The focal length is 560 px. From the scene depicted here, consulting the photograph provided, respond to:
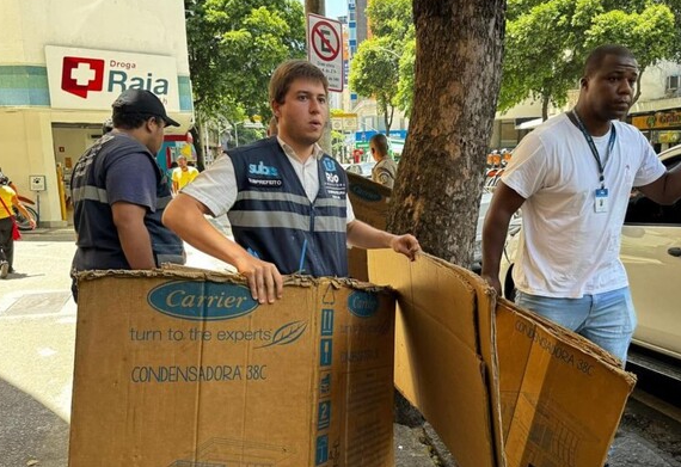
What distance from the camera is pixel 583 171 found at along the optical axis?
221 cm

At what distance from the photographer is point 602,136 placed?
7.56 feet

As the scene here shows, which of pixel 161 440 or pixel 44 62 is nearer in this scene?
pixel 161 440

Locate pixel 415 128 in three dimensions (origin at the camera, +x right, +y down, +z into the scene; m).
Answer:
(0.40, -0.56, 2.97)

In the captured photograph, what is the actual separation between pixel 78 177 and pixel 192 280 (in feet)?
4.51

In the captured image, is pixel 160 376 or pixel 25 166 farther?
pixel 25 166

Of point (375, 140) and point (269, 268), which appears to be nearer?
point (269, 268)

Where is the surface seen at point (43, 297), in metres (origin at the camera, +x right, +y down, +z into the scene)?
(-3.46, 0.75, 6.50)

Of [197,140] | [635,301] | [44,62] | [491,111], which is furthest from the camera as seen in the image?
[197,140]

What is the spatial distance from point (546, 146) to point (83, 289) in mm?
1747

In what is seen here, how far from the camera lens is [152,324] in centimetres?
139

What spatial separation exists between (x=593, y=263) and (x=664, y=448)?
1686 millimetres

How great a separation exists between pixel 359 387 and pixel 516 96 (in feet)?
60.4

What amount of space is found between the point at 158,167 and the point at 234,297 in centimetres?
133

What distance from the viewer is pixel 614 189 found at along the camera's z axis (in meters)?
2.27

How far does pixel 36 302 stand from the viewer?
6.28 m

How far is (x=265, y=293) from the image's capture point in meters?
1.47

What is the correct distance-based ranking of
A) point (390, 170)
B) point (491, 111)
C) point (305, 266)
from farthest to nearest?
point (390, 170), point (491, 111), point (305, 266)

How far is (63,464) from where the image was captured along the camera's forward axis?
2.92 meters

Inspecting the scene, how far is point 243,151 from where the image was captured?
1843 mm

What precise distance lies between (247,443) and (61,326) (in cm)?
456

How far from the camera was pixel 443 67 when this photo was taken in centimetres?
283

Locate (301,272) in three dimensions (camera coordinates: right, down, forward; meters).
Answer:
(-0.13, 0.13, 1.86)
